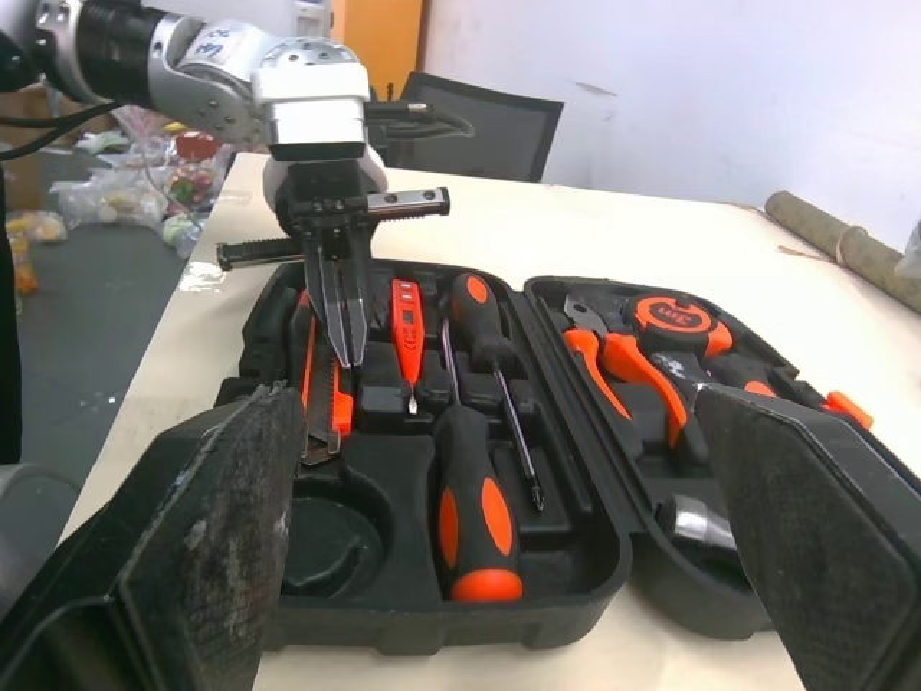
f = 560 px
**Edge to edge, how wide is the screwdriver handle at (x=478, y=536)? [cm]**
2.4

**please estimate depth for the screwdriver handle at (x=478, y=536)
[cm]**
19.3

